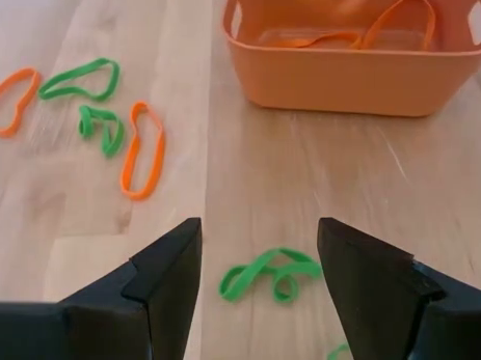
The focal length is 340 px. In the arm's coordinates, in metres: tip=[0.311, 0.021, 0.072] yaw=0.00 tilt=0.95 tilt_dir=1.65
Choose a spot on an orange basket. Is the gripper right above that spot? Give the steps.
Orange basket: at (389, 79)
Where the gripper would land: (268, 300)
Offset right in the picture ≈ 0.075 m
Offset up in the picture ≈ 0.106 m
Picture right, in the arm's axes = (cos(yaw), sin(yaw)) = (cos(0.00), sin(0.00)) = (1.000, 0.000)
Picture up, in the arm's axes = (-sin(yaw), cos(yaw)) = (0.000, 1.000)
Move = offset right * picture right + offset up * picture up = 0.075 * (1.000, 0.000) + 0.106 * (0.000, 1.000) = (0.075, 0.106) m
Goal = tip + move = (0.311, 0.021) + (0.075, 0.106) = (0.386, 0.127) m
Distance to move = sqrt(0.075^2 + 0.106^2) = 0.130 m
Lined up (within 0.02 m)? 0.130 >= 0.02, so no
